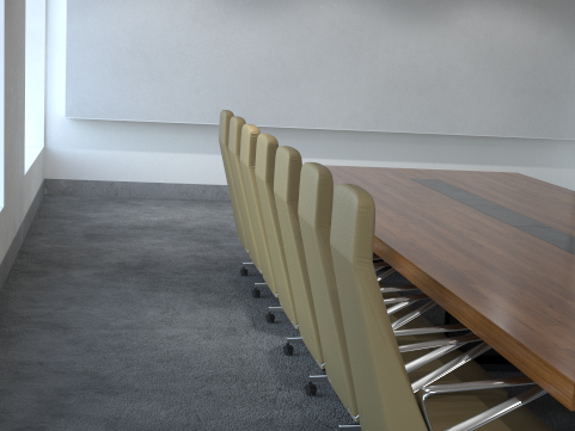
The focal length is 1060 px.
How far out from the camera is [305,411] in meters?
5.72

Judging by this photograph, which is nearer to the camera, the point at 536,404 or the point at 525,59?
the point at 536,404

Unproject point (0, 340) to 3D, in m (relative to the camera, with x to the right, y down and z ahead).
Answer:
(-1.84, 0.80, 6.69)

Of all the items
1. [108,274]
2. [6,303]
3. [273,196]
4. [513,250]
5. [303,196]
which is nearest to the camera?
[303,196]

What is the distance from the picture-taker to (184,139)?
528 inches

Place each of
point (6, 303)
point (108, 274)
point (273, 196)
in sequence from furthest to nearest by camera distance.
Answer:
point (108, 274) → point (6, 303) → point (273, 196)

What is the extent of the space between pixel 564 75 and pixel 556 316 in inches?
393

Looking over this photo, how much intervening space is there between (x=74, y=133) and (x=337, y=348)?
899cm

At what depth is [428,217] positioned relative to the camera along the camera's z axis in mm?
6963

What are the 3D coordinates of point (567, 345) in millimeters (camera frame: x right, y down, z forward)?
(1035, 485, 3955)

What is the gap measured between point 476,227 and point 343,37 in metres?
7.03

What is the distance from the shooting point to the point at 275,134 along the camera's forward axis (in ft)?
44.5

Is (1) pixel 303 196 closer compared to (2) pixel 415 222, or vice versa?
(1) pixel 303 196

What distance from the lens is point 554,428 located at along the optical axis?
5.72m

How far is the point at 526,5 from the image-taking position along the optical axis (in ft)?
44.7

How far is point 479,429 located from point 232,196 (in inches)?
192

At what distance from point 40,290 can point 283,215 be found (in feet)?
10.2

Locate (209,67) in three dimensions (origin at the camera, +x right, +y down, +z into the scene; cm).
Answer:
(-96, -181, 1311)

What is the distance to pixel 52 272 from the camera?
8.77m

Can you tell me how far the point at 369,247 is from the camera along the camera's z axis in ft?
13.1

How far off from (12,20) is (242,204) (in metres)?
2.49

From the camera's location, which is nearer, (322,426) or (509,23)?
(322,426)

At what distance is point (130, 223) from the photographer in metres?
11.4
